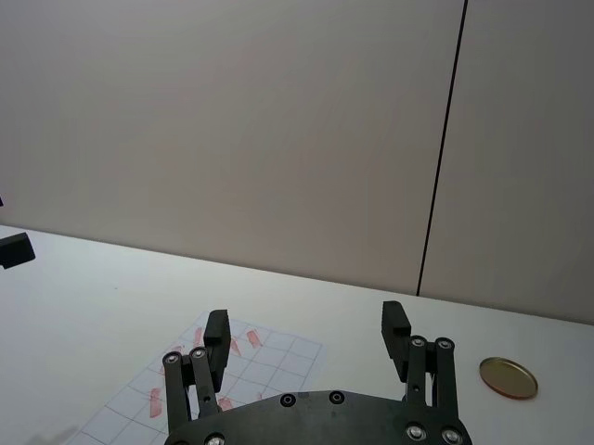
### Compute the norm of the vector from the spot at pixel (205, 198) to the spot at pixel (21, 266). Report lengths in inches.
Looks like 14.2 inches.

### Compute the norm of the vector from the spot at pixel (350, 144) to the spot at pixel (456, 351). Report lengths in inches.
Looks like 12.8 inches.

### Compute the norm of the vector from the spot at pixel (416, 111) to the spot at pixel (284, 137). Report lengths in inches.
Looks like 7.7 inches.

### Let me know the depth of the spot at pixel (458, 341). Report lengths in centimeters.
Roughly 50.1 centimeters from the viewpoint.

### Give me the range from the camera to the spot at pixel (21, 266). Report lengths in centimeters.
About 66.2 centimeters.

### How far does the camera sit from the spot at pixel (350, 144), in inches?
Close to 21.3 inches.

